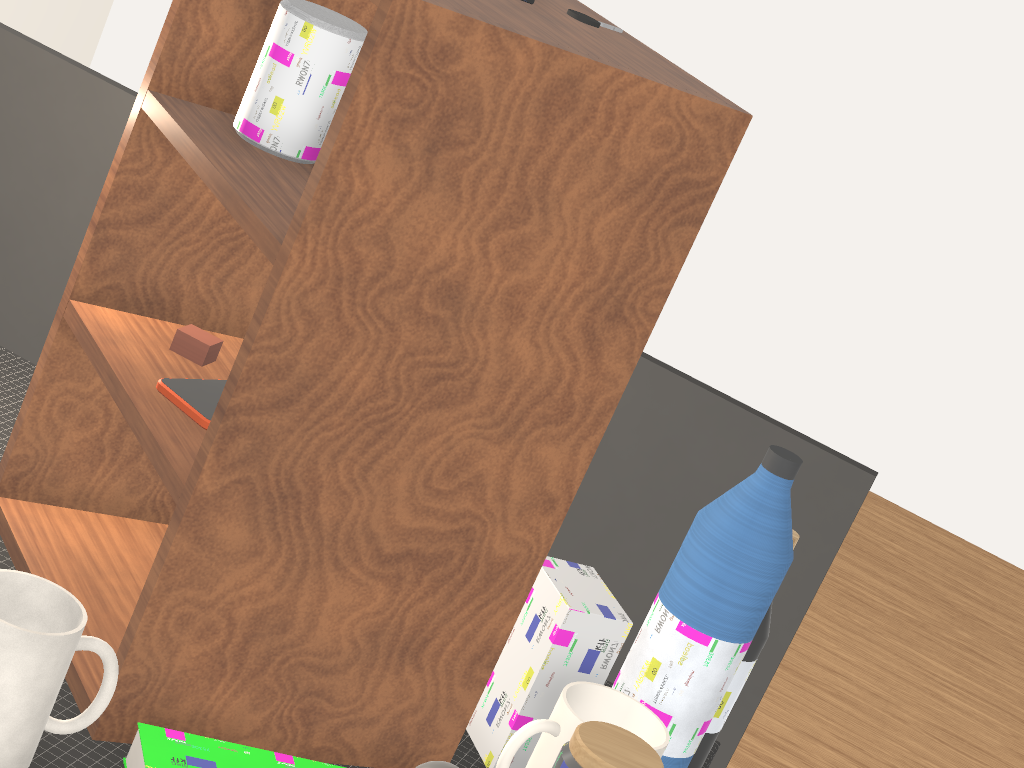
Could you tell me how far apart the can @ x=299, y=80 and the key @ x=590, y=20 really are?
a. 12 cm
b. 22 cm
b
Estimate depth: the can @ x=299, y=80.
a. 153 cm
b. 297 cm
c. 578 cm
d. 79 cm
a
Is the gap between the camera and the box @ x=548, y=655 smaller than 400 cm?
a. No
b. Yes
b
Give me the depth of the key @ x=590, y=20.
a. 98 cm
b. 63 cm
c. 153 cm
c
